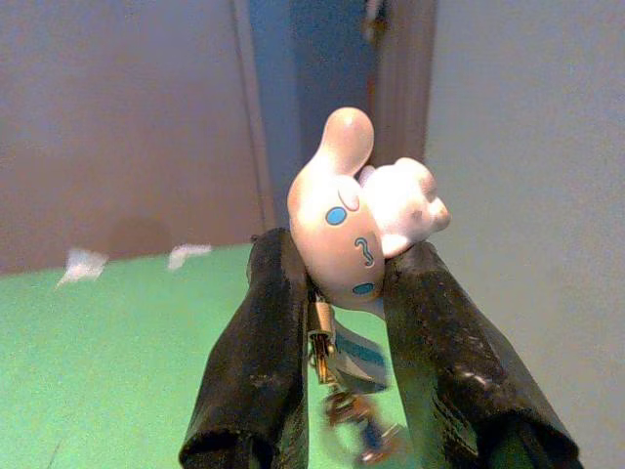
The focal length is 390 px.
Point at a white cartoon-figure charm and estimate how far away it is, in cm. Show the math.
Pixel: (348, 224)
Endpoints: (312, 279), (392, 165)
Size in pixels = √((392 - 312)² + (279 - 165)²) = 139 px
True size ≈ 3.1 cm
Depth = focal length · true size / size in pixels = 390 · 3.1 / 139 = 8.7 cm
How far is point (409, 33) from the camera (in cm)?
59.4
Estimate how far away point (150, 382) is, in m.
0.303
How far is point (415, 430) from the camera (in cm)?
7.1
